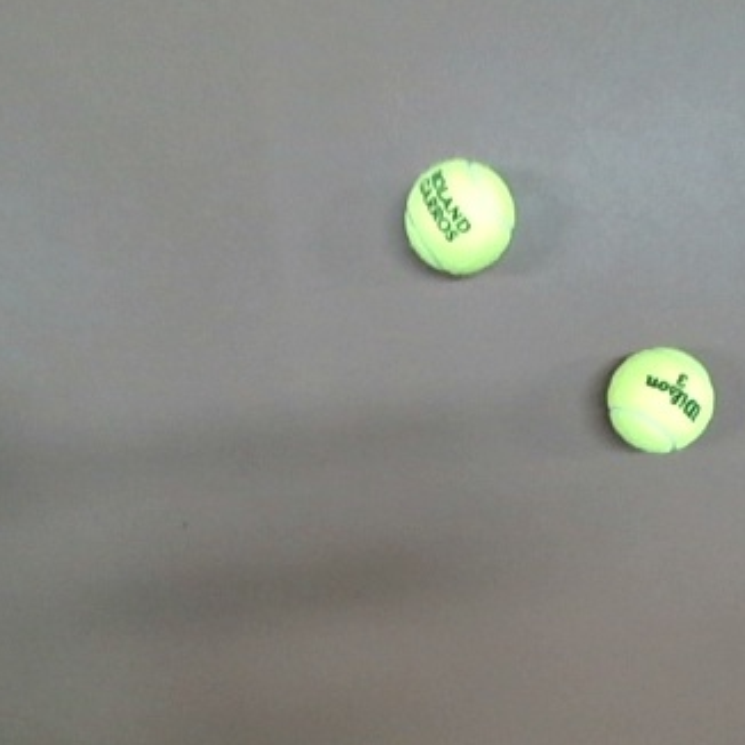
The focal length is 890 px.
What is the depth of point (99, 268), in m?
0.585
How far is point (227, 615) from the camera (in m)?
0.637
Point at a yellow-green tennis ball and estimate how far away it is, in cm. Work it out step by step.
Location: (460, 202)
Edge pixels: (460, 161), (460, 275)
Size in pixels = 275 - 161 = 114 px
Real size ~ 6.7 cm
Depth = focal length * real size / size in pixels = 890 * 6.7 / 114 = 52.3 cm
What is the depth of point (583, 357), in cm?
60.1
